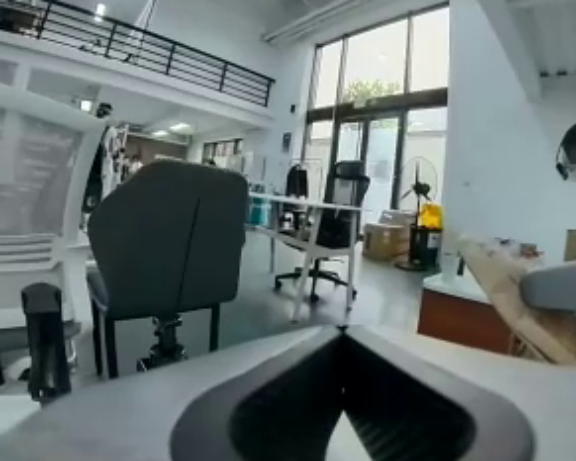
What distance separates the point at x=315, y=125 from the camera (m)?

Roughly 5.670 meters.

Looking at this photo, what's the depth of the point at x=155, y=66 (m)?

Roughly 5.111 meters.

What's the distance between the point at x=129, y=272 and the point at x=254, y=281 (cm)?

Roughly 190.5 centimeters.

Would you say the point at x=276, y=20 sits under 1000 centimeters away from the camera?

Yes.

